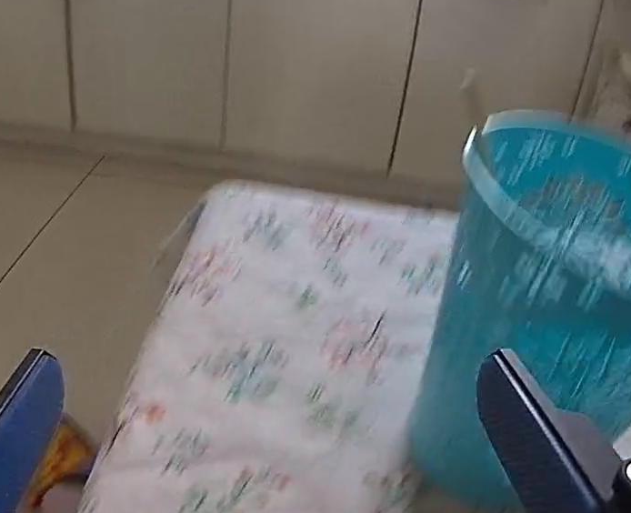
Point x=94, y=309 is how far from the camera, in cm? 91 cm
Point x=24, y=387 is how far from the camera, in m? 0.09 m
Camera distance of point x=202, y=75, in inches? 44 in
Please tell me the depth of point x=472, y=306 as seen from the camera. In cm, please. 20 cm
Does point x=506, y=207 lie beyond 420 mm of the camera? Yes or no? no
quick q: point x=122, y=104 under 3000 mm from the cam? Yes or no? yes
